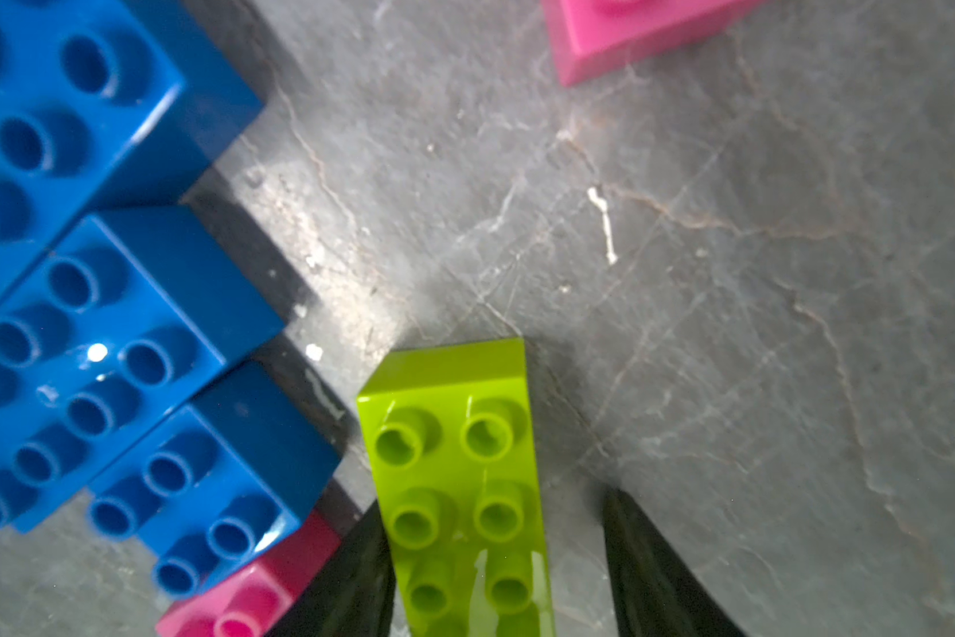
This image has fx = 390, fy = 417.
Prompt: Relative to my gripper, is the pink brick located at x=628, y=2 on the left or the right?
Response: right

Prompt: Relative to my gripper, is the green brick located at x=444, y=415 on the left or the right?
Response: left

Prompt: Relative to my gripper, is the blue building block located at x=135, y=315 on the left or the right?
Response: left

